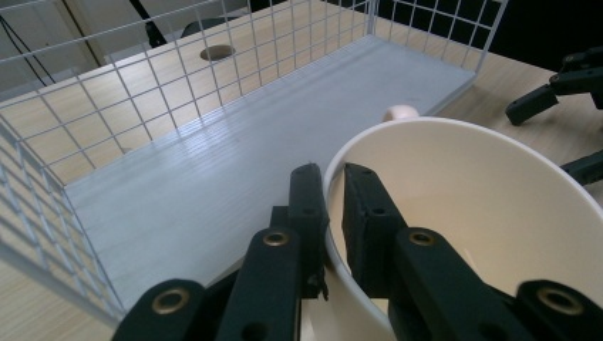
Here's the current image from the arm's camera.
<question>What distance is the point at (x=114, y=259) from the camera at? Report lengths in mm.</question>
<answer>200 millimetres</answer>
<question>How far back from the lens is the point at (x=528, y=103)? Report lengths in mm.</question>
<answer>280 millimetres</answer>
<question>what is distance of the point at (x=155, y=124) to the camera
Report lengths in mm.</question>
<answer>316 millimetres</answer>
